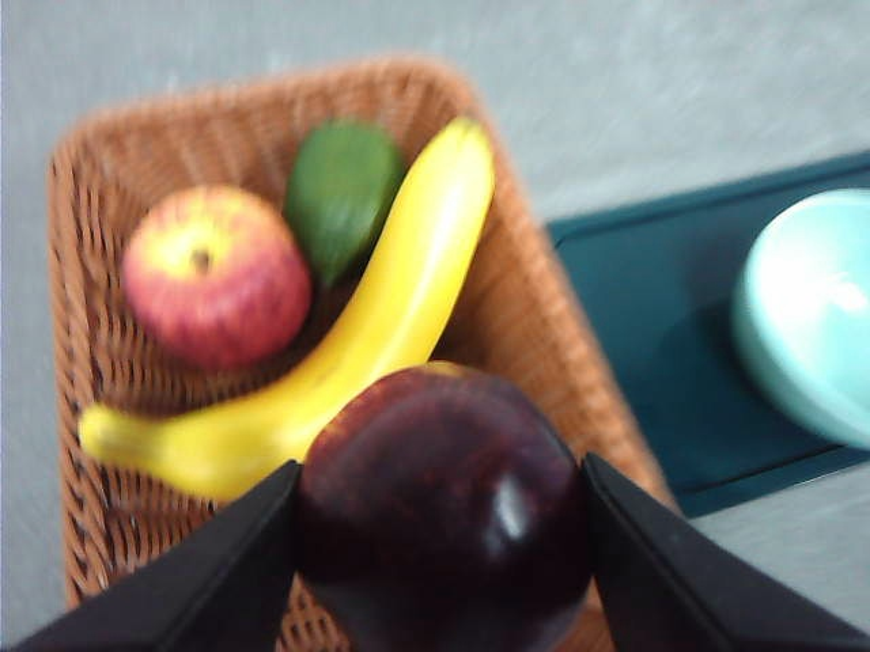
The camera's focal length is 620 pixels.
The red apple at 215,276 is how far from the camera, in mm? about 241 millimeters
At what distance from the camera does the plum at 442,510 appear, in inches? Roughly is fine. about 4 inches
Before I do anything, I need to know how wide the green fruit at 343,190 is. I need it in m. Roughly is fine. about 0.05 meters
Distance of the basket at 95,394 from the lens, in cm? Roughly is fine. about 23 centimeters
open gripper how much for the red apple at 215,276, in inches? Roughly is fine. about 3 inches
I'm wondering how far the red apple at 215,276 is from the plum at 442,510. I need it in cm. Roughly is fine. about 18 centimeters
